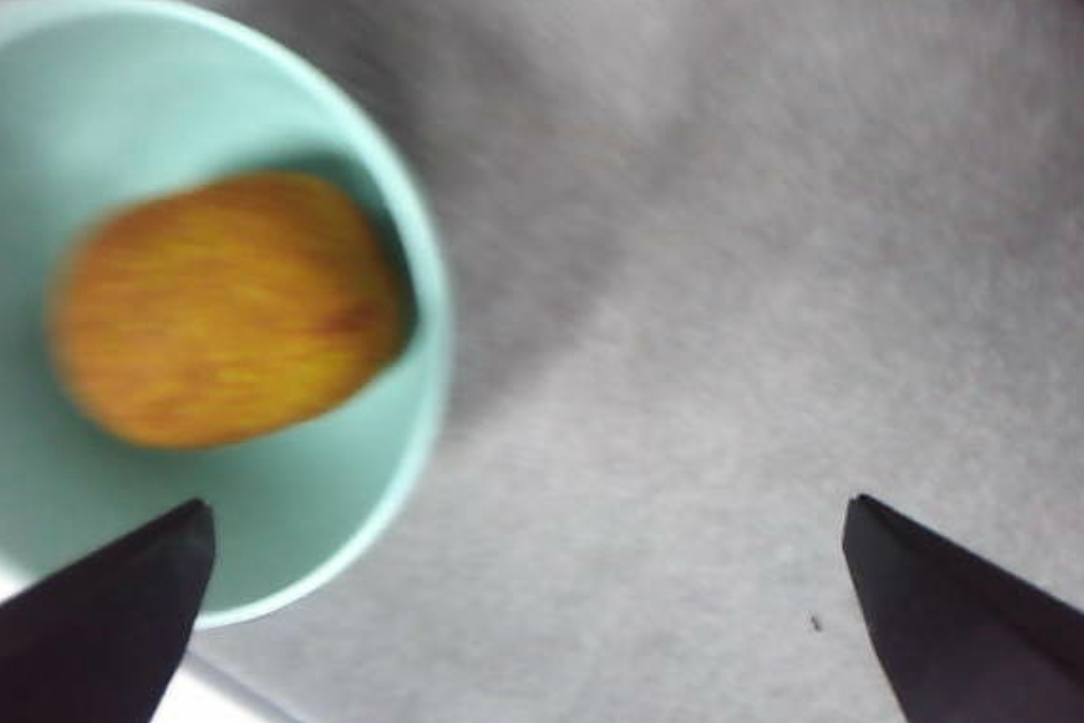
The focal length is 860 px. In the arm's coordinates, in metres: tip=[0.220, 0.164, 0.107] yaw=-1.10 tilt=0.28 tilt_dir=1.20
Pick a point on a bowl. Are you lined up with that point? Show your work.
Bowl: at (67, 103)
Going straight down, the gripper lands at: (596, 388)
Error right in the image ≈ -0.106 m
Error up in the image ≈ 0.062 m
Image right, in the arm's axes = (cos(yaw), sin(yaw)) = (cos(-1.10), sin(-1.10)) = (0.454, -0.891)
Image up, in the arm's axes = (-sin(yaw), cos(yaw)) = (0.891, 0.454)
Move = error right * image right + error up * image up = -0.106 * (0.454, -0.891) + 0.062 * (0.891, 0.454) = (0.007, 0.123) m
New position = tip + move = (0.220, 0.164) + (0.007, 0.123) = (0.227, 0.287) m
Length of the move = sqrt(0.007^2 + 0.123^2) = 0.123 m
Lined up (within 0.02 m)? 0.123 >= 0.02, so no
